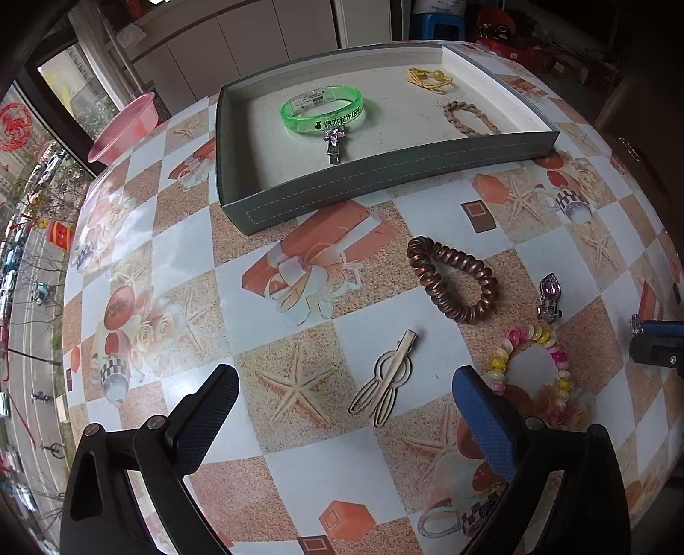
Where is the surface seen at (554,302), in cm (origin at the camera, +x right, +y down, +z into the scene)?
(13.5, 0.7, 13.1)

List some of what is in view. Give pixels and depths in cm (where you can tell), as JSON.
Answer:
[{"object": "beaded bracelet", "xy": [530, 376]}, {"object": "tray", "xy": [385, 179], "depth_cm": 16.7}, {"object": "green bangle", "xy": [321, 109]}, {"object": "table", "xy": [180, 273], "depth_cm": 17.5}, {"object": "coil hair tie", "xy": [453, 278]}, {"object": "flat hair clip", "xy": [385, 380], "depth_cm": 13.6}]

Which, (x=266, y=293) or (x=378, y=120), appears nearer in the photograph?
(x=266, y=293)

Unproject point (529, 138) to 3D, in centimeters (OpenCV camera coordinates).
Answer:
(15.2, -12.6, 15.0)

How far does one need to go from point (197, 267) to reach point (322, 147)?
0.452ft

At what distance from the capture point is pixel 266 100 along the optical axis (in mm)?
235

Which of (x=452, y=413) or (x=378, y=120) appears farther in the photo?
(x=378, y=120)

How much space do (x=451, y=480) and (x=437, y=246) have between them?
0.139m

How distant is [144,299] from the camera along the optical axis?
172 millimetres

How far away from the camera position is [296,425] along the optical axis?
13.4 centimetres

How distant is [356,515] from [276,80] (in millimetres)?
405

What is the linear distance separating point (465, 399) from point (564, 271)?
5.38 inches

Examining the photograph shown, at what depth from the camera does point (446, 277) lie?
0.500 feet

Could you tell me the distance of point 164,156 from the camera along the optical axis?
0.232 meters

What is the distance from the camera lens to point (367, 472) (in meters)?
0.121

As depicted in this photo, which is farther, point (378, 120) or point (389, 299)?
point (378, 120)

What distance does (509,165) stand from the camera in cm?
17.8

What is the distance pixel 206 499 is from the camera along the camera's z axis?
11.9 centimetres
